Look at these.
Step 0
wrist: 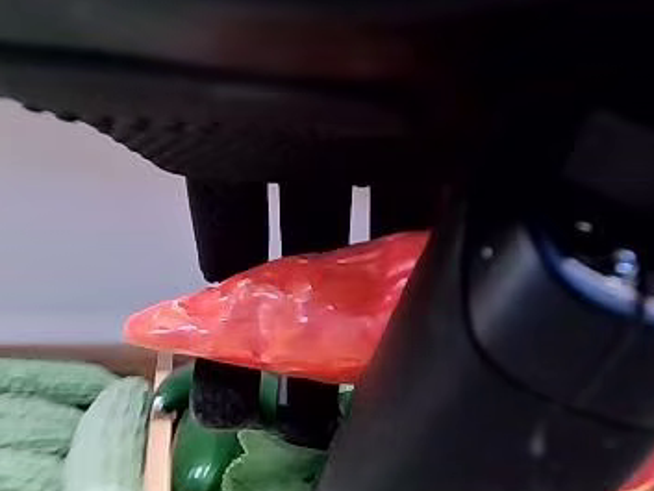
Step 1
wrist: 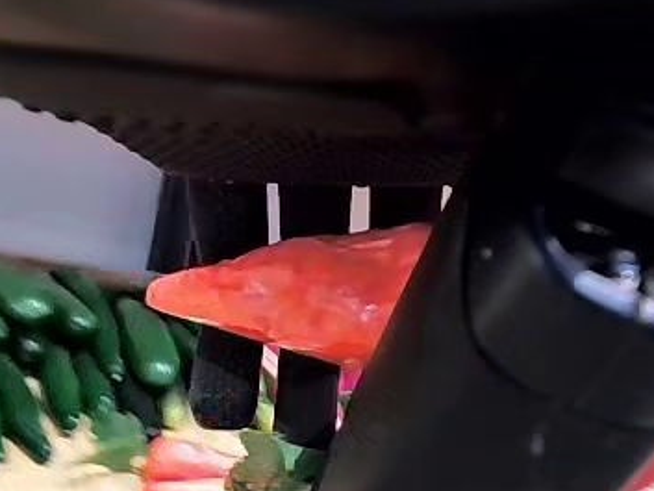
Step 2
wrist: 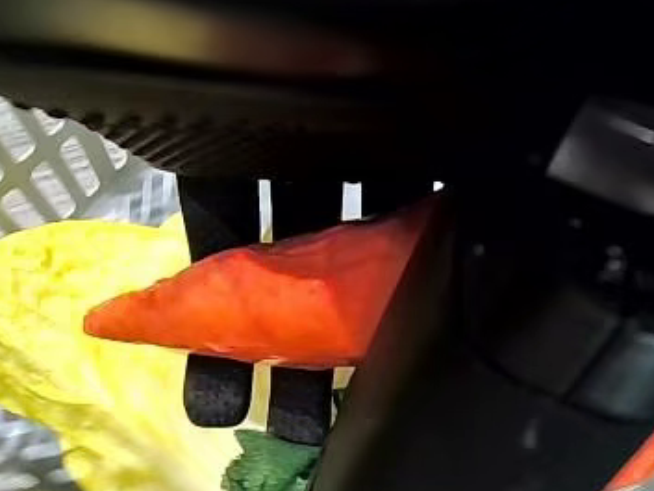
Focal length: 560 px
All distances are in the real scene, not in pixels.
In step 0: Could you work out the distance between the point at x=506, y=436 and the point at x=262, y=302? 55 millimeters
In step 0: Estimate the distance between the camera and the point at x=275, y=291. 99 millimeters
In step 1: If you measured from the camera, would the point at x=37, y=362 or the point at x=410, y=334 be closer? The point at x=410, y=334
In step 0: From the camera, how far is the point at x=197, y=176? 93 millimeters
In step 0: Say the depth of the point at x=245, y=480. 133 millimeters
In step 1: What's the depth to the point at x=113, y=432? 490 millimeters
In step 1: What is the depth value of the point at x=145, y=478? 444 millimeters
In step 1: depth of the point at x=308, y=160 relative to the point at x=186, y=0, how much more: 32 millimeters
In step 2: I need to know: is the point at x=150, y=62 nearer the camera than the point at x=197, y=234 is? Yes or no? Yes
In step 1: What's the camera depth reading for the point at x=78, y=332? 566 millimeters
